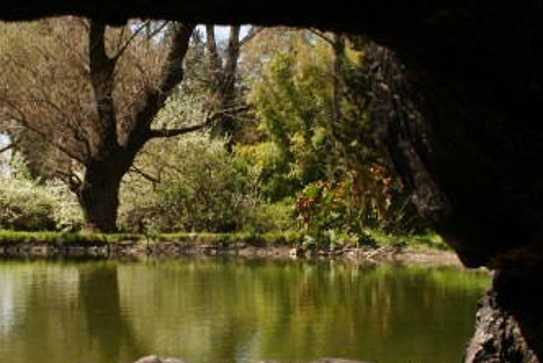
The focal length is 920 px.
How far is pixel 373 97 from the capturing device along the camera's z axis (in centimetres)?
251

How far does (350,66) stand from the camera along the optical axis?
73.6 ft

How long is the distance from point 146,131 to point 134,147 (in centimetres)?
54

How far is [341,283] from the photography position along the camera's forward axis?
1615 centimetres

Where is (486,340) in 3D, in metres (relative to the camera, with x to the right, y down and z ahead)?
(0.64, 0.48, 2.79)

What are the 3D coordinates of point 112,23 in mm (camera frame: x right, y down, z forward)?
(-269, -266, 1560)

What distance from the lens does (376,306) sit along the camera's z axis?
12.8 m

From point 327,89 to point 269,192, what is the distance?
11.4 ft

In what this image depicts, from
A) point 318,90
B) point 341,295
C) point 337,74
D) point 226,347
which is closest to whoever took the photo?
point 226,347

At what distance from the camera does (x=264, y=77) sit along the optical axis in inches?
1190

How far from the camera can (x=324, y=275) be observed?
17.8 m

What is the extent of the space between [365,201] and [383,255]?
79.6 inches

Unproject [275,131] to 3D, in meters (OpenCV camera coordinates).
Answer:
(0.11, -1.50, 28.22)

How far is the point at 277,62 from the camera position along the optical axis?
28.1m

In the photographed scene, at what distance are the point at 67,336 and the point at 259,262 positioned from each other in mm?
11242

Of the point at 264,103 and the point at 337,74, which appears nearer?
the point at 337,74

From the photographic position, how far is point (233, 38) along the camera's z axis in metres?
31.6

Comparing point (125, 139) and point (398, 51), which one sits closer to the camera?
point (398, 51)

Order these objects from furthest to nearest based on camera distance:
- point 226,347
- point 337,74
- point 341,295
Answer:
1. point 337,74
2. point 341,295
3. point 226,347

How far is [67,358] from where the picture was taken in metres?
8.76

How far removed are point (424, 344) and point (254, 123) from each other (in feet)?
72.6

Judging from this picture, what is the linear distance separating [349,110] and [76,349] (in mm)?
14659

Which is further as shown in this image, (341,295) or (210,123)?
(210,123)
